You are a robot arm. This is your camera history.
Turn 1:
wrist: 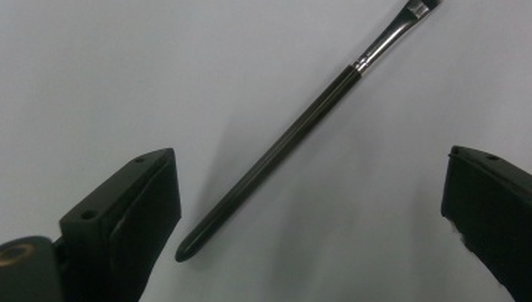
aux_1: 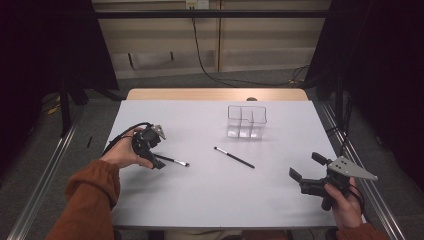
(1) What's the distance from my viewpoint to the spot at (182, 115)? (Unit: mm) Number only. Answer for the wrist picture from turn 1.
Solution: 133
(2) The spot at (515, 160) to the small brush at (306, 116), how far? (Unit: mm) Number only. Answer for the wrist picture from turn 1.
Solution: 88
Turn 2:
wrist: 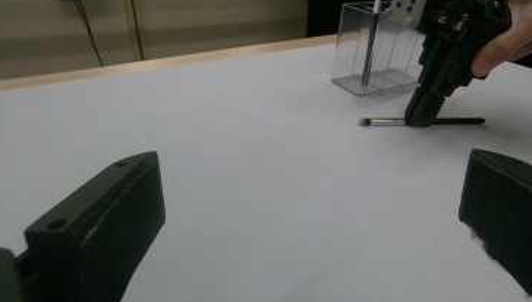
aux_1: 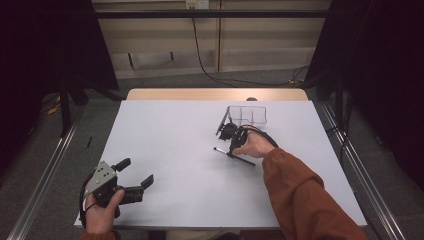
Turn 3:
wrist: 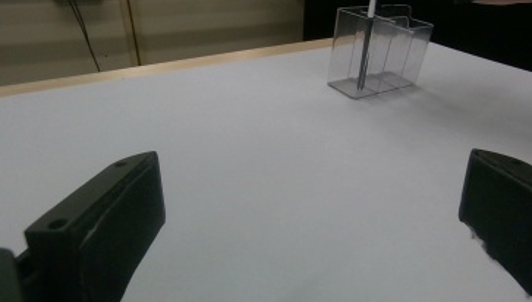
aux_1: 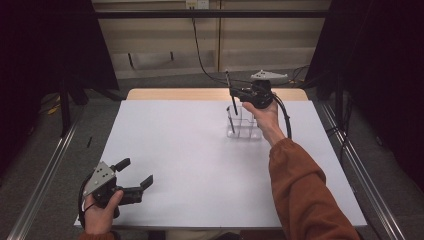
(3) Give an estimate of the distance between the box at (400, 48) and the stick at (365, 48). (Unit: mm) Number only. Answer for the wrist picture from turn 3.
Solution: 60
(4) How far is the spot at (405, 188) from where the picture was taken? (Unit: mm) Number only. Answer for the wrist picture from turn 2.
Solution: 257
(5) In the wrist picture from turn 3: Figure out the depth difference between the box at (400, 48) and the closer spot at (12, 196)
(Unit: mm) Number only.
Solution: 149
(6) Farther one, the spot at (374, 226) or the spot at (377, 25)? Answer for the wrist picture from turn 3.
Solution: spot at (377, 25)
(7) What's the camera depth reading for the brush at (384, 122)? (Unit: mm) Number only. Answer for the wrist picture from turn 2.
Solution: 339
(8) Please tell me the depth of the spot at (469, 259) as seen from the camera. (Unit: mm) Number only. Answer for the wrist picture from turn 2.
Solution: 203
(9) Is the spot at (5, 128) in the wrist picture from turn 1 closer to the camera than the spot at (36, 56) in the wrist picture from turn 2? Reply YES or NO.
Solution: YES.
